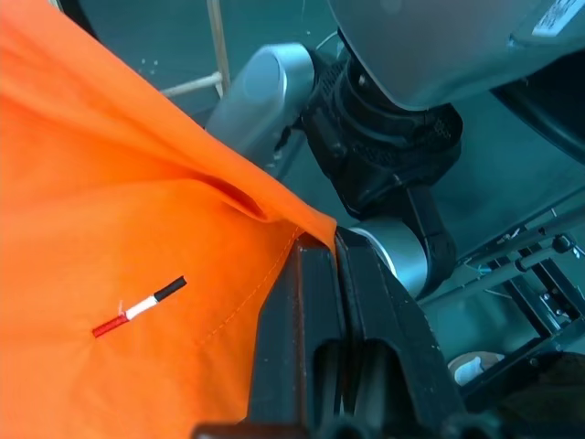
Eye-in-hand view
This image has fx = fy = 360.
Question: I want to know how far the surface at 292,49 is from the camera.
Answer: 331 mm

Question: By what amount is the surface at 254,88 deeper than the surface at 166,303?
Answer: 243 mm

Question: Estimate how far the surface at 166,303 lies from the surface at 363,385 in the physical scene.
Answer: 73 mm

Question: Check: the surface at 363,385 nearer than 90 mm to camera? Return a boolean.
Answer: true

